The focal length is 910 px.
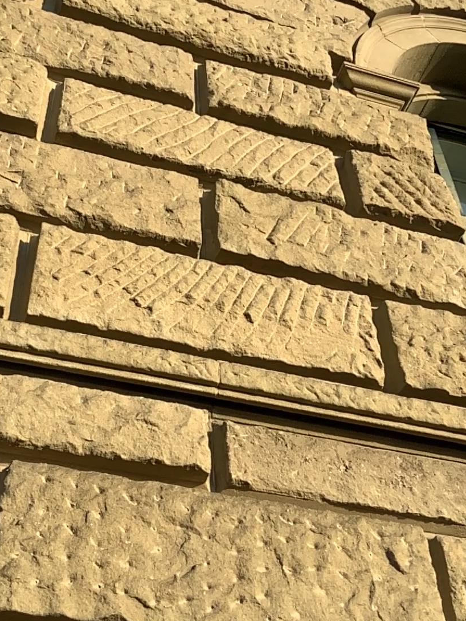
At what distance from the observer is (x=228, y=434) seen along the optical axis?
2.85 m

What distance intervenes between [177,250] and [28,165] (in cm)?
66

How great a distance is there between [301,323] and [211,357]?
1.39 feet

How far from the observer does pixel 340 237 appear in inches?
146

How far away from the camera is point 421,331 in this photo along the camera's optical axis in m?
3.44

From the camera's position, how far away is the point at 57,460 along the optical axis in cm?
250

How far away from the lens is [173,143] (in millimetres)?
3813

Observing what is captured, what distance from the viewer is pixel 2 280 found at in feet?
9.64

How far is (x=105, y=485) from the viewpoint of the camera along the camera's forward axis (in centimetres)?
248

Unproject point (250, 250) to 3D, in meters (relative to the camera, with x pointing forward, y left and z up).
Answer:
(3.46, -0.07, 0.23)

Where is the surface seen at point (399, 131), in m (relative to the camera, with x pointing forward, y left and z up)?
(4.46, -0.82, 0.88)

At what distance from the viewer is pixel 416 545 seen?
8.89 feet

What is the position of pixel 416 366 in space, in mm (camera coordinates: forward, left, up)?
(3289, -662, -200)

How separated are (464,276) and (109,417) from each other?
5.88ft

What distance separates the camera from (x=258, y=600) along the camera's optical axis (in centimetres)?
239
